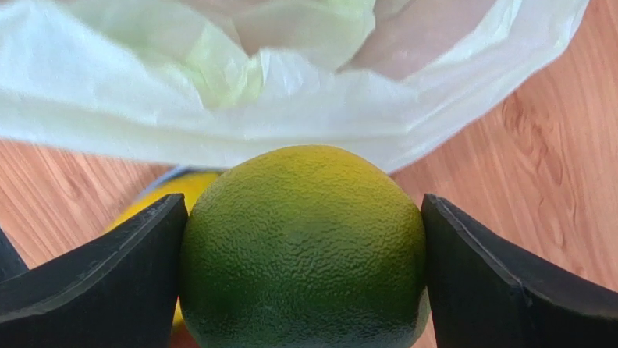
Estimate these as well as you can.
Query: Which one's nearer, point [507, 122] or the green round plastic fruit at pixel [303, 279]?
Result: The green round plastic fruit at pixel [303, 279] is closest.
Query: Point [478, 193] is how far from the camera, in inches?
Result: About 15.0 inches.
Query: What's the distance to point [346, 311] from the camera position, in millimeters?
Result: I'd estimate 115 millimeters.
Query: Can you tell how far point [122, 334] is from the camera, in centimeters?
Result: That's 9.6 centimeters.
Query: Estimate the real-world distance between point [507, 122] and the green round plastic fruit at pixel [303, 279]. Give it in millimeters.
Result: 300 millimeters or so.
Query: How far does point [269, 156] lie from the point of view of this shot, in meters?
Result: Close to 0.135 meters.
